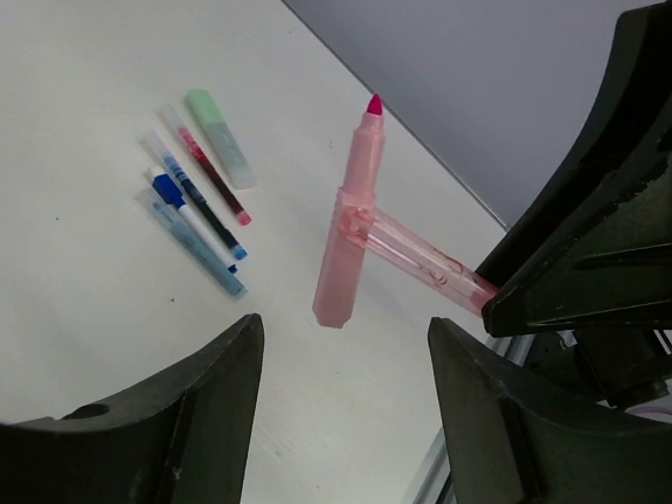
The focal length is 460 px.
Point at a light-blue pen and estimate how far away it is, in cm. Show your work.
Location: (164, 214)
Edges: (152, 200), (241, 296)
Apparent span = √((241 - 152)² + (296 - 200)²) = 131 px
Real span ≈ 10.7 cm
Depth = focal length × real span / apparent span = 460 × 10.7 / 131 = 37.6 cm
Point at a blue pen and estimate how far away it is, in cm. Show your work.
Location: (157, 145)
Edges: (147, 135), (244, 256)
Apparent span = √((244 - 147)² + (256 - 135)²) = 155 px
Real span ≈ 14.1 cm
Depth = focal length × real span / apparent span = 460 × 14.1 / 155 = 41.8 cm
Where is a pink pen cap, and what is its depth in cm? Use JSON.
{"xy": [338, 276], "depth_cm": 14.9}
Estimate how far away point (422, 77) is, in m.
0.74
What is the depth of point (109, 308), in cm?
31.0
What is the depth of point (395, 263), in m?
0.15
